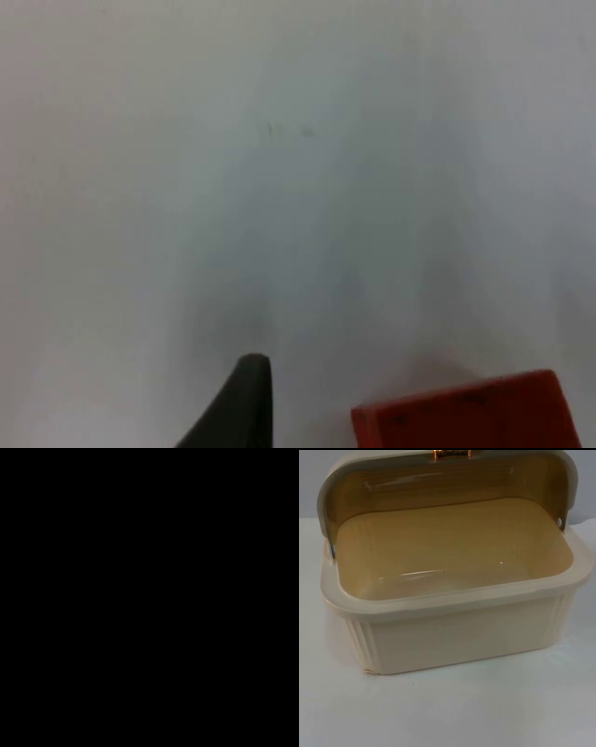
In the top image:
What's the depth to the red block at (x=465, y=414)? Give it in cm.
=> 14.1 centimeters.
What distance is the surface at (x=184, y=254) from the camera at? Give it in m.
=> 0.202 meters.
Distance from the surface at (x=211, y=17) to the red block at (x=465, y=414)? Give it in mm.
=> 183 millimeters.
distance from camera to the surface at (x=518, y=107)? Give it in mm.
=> 230 millimeters.
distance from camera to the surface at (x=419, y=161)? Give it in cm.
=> 22.0 centimeters.
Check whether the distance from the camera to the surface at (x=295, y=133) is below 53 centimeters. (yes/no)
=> Yes.
